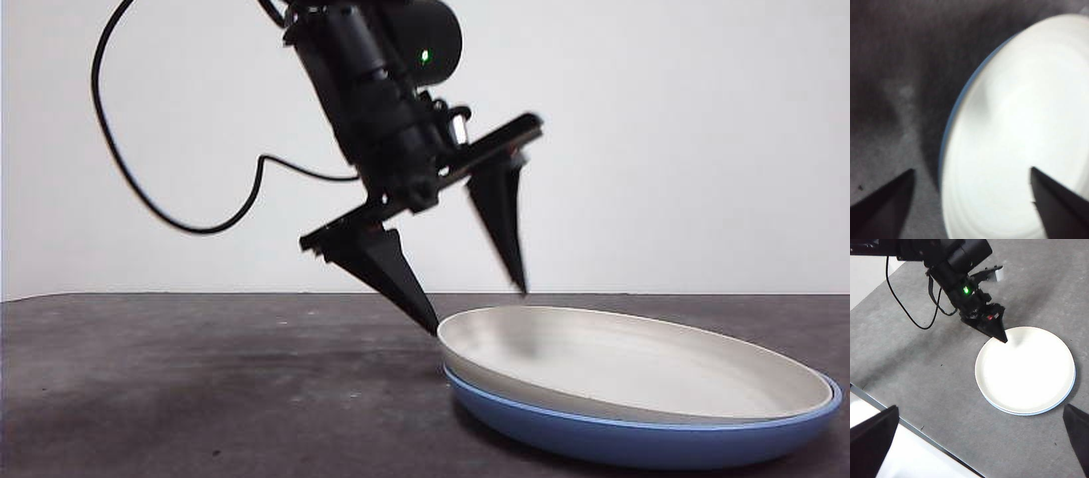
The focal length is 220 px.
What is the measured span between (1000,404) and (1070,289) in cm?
37.2

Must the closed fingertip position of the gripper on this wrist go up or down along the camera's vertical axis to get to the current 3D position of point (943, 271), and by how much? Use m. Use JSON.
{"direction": "up", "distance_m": 0.175}

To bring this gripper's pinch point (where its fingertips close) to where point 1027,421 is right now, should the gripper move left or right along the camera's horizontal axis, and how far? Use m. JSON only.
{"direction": "right", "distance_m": 0.104}

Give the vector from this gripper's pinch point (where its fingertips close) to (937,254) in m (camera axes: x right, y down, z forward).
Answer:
(-0.058, -0.194, 0.236)

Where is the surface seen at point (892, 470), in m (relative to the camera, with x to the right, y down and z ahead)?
(-0.149, 0.218, 0.449)

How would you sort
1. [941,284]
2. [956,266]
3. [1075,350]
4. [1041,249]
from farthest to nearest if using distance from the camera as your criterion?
[1041,249] > [1075,350] > [941,284] > [956,266]

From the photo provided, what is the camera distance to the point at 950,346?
0.588 meters

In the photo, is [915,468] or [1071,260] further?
[1071,260]

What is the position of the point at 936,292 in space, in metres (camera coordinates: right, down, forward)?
(-0.109, -0.219, 0.746)

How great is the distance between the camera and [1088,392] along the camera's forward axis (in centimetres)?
42.5

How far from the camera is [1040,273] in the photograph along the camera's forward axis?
2.149 ft

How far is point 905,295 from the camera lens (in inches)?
30.64

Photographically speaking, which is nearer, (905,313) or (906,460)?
(906,460)

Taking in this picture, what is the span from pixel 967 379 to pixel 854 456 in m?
0.432

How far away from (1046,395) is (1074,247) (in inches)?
20.04

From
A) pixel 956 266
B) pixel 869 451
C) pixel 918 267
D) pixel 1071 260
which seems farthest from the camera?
pixel 918 267

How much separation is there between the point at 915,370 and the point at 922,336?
113 millimetres

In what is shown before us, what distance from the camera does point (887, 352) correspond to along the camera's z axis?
2.112ft

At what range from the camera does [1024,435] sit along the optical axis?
16.33 inches

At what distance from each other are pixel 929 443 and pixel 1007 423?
0.164 m

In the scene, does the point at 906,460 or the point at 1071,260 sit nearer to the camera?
the point at 906,460

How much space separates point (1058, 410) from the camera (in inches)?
16.66

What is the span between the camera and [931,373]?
0.558 metres

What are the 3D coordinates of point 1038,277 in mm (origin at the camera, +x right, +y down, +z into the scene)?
(200, -238, 647)

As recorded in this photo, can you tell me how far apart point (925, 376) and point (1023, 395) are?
243 millimetres

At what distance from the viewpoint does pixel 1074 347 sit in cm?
48.8

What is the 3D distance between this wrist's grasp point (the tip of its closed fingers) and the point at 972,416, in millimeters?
354
